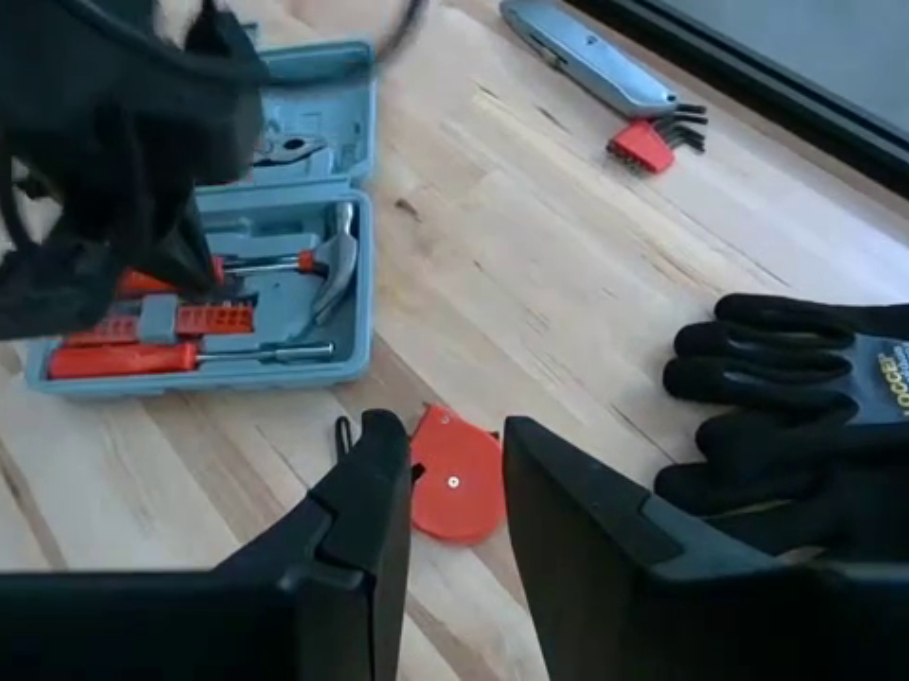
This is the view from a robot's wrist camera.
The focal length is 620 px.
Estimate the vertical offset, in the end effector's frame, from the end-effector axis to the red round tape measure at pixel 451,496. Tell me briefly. It's 11.9 centimeters down.
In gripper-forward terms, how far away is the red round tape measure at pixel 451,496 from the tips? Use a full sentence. Ignoring sideways offset, the red round tape measure at pixel 451,496 is ahead of the fingertips along the gripper's axis by 15.7 centimeters.
